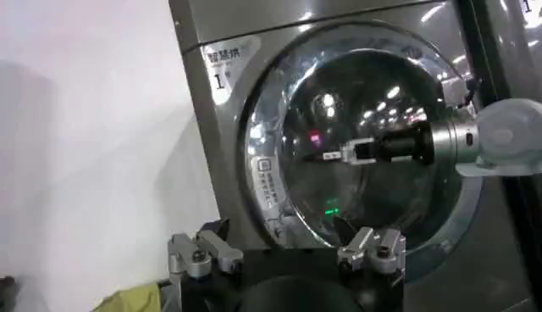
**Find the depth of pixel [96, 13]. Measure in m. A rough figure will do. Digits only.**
1.26

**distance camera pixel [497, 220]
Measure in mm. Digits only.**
656

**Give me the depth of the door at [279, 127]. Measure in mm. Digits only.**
580

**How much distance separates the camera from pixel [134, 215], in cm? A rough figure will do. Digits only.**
124

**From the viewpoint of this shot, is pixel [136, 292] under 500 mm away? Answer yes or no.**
No

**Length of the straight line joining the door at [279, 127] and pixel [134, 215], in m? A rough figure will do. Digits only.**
0.96

